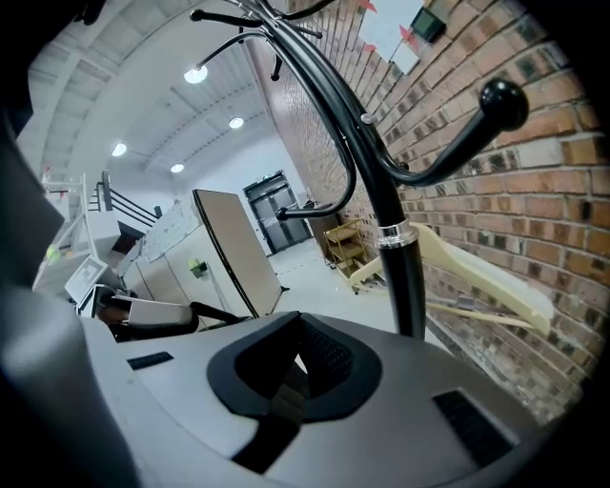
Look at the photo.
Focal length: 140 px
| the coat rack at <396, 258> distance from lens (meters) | 0.14 |
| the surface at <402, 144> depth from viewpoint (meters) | 0.48 |
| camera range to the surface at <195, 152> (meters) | 4.57 |
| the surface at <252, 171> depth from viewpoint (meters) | 4.73 |
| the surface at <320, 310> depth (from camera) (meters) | 1.48 |
